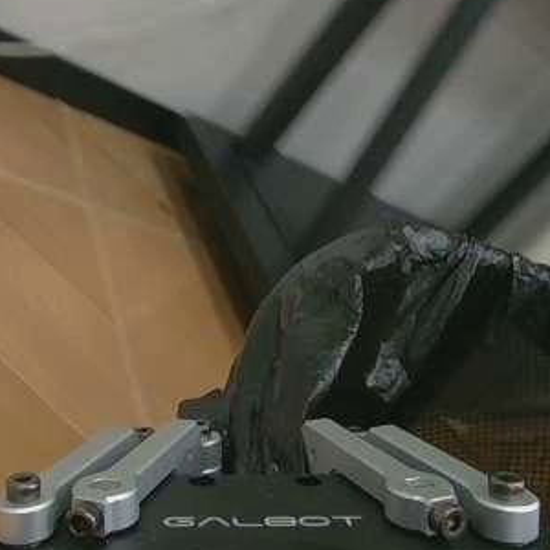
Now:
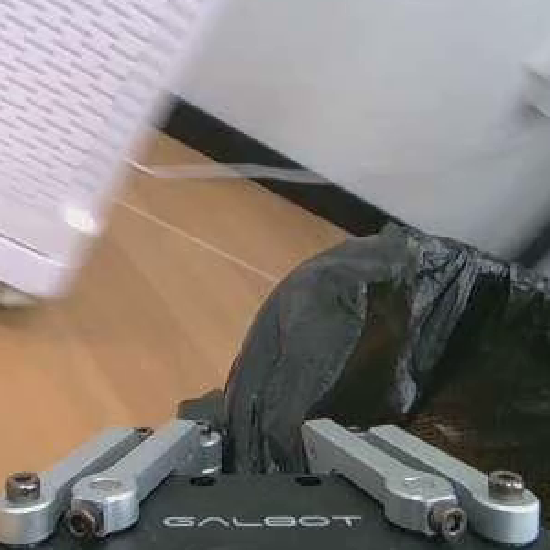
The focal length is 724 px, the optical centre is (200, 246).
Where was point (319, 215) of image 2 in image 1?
[48, 95]
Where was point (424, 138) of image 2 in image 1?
out of view
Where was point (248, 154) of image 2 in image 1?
out of view
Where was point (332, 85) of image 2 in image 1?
out of view
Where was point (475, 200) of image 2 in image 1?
[216, 66]
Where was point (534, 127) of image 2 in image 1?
out of view
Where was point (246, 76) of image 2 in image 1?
out of view
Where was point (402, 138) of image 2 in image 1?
out of view
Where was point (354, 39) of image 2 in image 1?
out of view
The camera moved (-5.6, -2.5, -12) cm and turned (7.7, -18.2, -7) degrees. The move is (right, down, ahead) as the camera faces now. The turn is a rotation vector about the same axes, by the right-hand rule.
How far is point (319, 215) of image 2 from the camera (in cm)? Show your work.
Match in image 1: (48, 95)
Lens distortion: small
With the camera's turn undone = (48, 95) rotated by (-7.7, 18.2, 7) degrees = (294, 193)
Disparity in x = 294 - 319 = -25 px
Pixels from centre = 294 - 200 = 94 px
Depth = (focal length * move right - pixels from centre * move ahead) / disparity = (724 * (-5.6) - 94 * (-12)) / (-25) = (-4054.4 - (-1128)) / (-25) = -2926.4 / (-25) = 117.1 cm
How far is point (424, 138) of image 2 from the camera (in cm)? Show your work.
Match in image 1: out of view, so can't triangulate
Depth by eye ~ 108.0 cm
